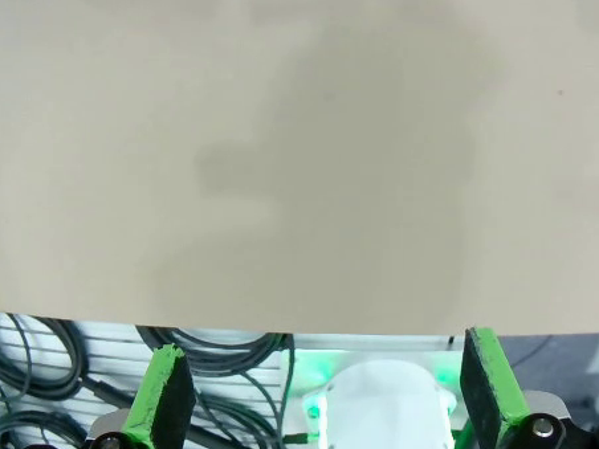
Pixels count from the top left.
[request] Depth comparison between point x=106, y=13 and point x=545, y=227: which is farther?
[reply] Point x=545, y=227 is the more distant one.
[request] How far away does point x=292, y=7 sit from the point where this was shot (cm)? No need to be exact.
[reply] I'd say 24 centimetres.
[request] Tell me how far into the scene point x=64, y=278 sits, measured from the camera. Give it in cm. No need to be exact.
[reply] Estimated at 32 centimetres.
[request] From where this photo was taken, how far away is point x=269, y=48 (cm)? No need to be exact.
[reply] Depth: 25 centimetres.
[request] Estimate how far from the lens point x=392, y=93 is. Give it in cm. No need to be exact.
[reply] 25 centimetres or so.
